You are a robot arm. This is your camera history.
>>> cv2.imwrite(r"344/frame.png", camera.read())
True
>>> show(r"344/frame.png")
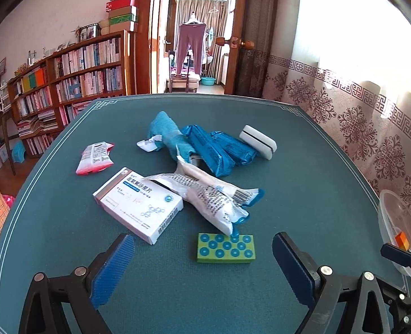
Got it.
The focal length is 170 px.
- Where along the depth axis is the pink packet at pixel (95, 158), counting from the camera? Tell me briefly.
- Maybe 0.231 m.
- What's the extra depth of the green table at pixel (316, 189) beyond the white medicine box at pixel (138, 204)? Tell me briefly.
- The gap is 0.075 m.
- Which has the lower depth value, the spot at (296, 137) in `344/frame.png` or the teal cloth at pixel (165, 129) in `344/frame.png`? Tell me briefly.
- That would be the teal cloth at pixel (165, 129) in `344/frame.png`.
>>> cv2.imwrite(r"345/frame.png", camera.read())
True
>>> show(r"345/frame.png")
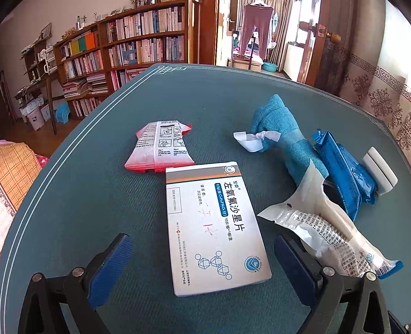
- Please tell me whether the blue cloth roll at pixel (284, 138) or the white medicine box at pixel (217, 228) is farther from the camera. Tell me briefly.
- The blue cloth roll.
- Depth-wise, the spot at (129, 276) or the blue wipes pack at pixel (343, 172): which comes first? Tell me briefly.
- The spot at (129, 276) is closer to the camera.
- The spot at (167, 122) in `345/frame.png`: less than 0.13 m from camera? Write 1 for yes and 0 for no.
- 0
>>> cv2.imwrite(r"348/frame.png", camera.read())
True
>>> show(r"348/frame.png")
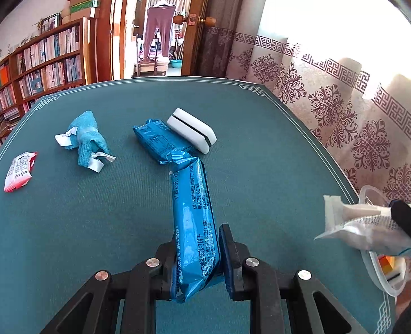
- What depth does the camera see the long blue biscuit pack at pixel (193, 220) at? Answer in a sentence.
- The camera is 0.090 m from the long blue biscuit pack at pixel (193, 220).
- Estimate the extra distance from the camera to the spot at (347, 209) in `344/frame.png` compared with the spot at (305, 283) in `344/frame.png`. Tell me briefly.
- Close to 0.166 m.
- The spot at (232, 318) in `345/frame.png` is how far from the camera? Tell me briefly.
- Depth: 0.084 m.
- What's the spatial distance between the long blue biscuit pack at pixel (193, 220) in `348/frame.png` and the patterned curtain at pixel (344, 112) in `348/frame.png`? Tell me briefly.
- The distance is about 0.397 m.
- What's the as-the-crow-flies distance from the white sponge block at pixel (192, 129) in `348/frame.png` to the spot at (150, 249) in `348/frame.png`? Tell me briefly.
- Best guess: 0.144 m.
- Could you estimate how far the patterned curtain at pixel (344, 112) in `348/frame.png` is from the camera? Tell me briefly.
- 0.280 m.
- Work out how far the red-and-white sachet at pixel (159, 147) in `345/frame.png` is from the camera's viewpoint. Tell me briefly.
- Depth: 0.155 m.
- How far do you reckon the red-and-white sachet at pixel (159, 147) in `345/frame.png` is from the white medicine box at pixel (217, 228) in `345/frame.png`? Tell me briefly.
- They're about 0.089 m apart.
